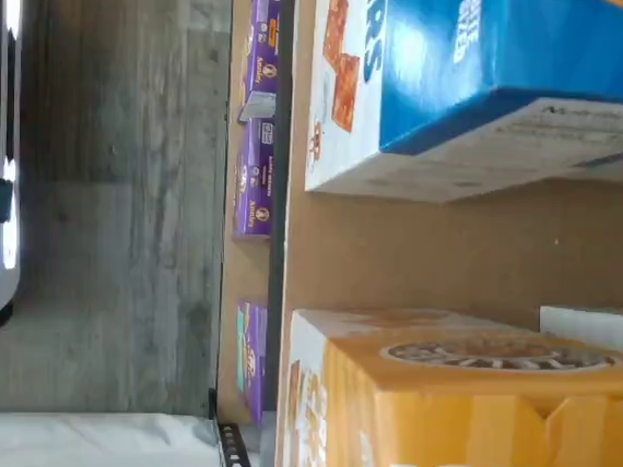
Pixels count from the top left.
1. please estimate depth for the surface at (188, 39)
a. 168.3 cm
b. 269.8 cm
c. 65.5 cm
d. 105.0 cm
d. 105.0 cm
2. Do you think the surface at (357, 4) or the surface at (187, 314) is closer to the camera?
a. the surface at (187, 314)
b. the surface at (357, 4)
b. the surface at (357, 4)
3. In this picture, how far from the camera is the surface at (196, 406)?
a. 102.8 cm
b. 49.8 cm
a. 102.8 cm
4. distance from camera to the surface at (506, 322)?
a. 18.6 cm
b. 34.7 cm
b. 34.7 cm
